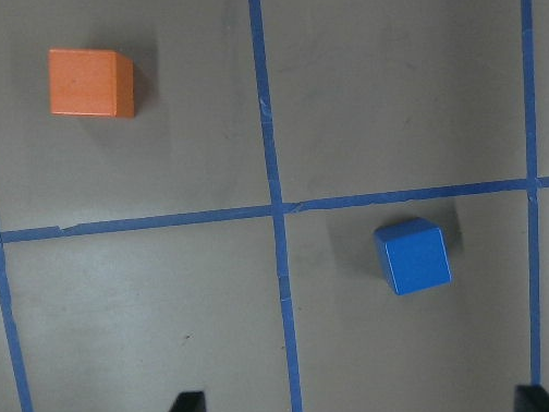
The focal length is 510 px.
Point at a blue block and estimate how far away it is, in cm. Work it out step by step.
Pixel: (412, 254)
Endpoints: (405, 222), (421, 289)
Apparent span = sqrt((421 - 405)^2 + (289 - 222)^2) = 69 px
True span: about 6.0 cm
Distance = focal length * true span / apparent span = 510 * 6.0 / 69 = 44.3 cm
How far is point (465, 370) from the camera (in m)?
0.49
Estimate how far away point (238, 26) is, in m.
0.43
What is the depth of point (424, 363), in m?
0.49
